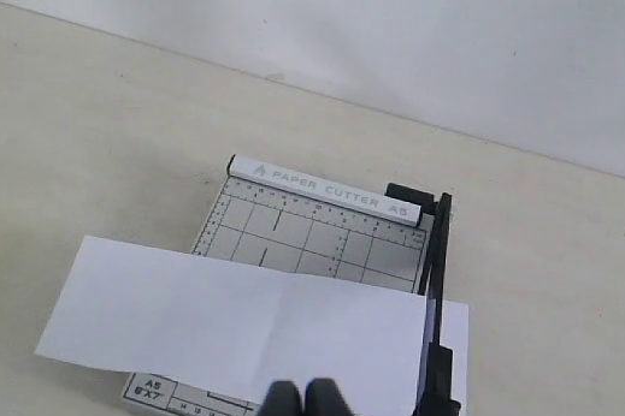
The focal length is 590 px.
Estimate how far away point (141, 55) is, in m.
0.625
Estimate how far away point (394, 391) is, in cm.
41.6
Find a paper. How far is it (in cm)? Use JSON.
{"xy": [224, 327], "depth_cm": 43.2}
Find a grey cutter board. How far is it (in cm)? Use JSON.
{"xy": [261, 225], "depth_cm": 48.0}
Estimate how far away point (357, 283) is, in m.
0.457
